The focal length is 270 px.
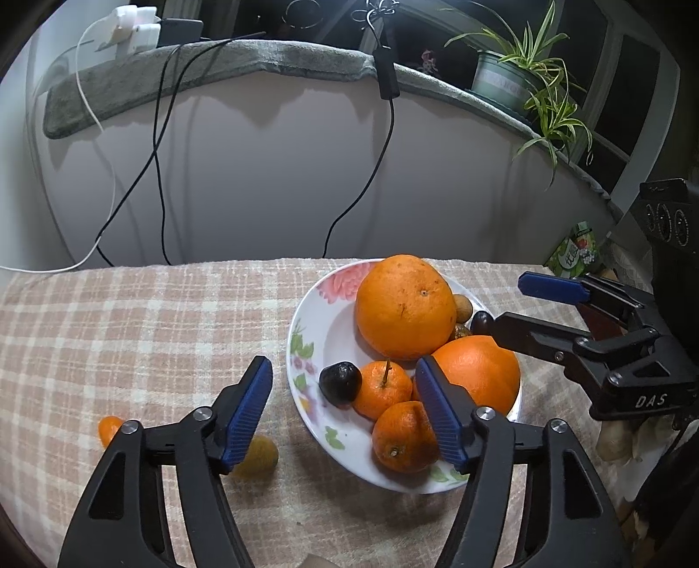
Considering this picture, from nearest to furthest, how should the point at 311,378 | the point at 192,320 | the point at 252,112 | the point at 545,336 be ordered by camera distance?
the point at 545,336 < the point at 311,378 < the point at 192,320 < the point at 252,112

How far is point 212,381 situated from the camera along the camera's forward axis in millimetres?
155

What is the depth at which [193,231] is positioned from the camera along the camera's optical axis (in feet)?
1.13

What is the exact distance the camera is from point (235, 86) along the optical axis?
21.5 centimetres

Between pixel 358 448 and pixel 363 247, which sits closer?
pixel 358 448

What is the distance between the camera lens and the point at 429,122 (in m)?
0.30

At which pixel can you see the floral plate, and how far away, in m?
[314, 323], 0.174 m

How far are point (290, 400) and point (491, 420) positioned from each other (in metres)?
0.13

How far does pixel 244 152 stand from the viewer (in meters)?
0.28

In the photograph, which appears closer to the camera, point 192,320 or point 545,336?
point 545,336

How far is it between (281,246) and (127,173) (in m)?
0.27

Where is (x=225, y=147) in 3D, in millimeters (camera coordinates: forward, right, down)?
(270, -144, -173)

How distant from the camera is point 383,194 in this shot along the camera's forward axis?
387 millimetres

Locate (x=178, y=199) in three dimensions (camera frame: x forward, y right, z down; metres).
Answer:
(0.300, -0.225, -0.123)

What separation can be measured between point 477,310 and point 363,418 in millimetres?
135

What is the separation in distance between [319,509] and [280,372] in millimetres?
95

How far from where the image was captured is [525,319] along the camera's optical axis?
4.16 inches

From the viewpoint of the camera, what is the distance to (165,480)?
0.336 feet
